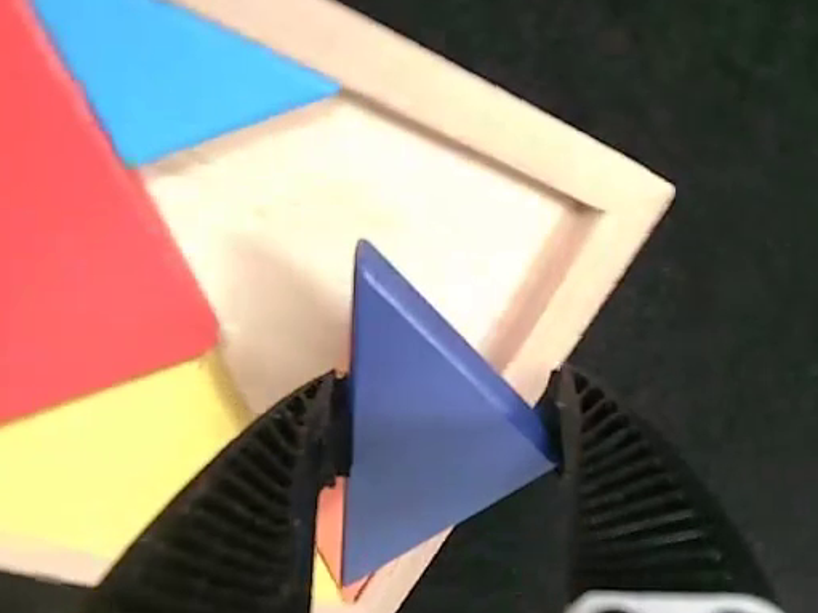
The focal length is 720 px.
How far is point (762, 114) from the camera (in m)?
0.146
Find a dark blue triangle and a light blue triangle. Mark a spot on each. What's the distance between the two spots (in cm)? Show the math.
Dark blue triangle: at (421, 423), depth ≈ 12.0 cm
Light blue triangle: at (159, 63), depth ≈ 10.8 cm
Offset across the image ≈ 6.7 cm
Depth offset = 12.0 - 10.8 = 1.2 cm
Total distance = sqrt(offset across the image^2 + depth offset^2) = sqrt(6.7^2 + 1.2^2) = 6.8 cm
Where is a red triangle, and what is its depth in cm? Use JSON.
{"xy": [47, 213], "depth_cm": 11.5}
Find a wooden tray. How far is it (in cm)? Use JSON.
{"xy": [477, 117], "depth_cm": 12.5}
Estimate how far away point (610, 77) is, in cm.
13.3
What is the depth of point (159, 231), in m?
0.123
